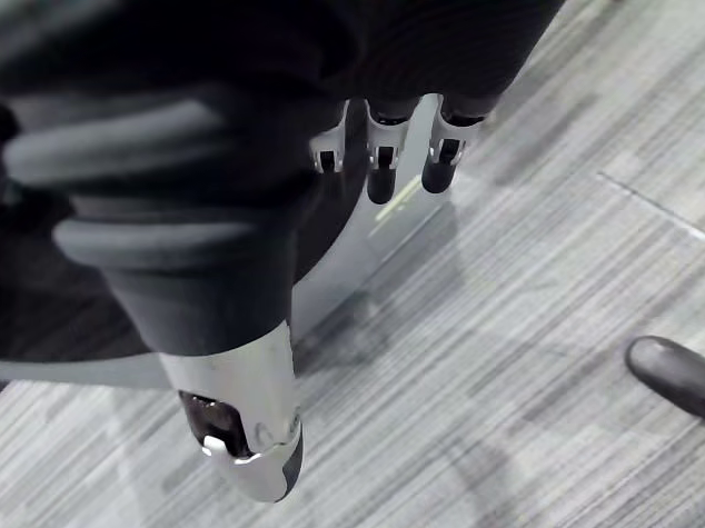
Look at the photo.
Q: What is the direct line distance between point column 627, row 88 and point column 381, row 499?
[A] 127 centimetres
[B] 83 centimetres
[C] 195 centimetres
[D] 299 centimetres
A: [B]
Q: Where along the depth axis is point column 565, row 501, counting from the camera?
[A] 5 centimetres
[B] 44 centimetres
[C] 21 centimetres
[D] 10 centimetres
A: [B]
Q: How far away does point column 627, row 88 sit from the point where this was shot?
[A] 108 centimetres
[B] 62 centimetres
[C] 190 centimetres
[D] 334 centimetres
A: [B]
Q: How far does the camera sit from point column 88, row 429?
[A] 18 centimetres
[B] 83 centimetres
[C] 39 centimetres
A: [B]
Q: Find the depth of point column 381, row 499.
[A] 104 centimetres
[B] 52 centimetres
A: [B]
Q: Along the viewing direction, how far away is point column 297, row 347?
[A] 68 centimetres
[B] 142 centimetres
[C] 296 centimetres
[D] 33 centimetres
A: [A]
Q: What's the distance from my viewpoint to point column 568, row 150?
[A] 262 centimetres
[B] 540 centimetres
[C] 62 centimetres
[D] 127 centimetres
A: [C]
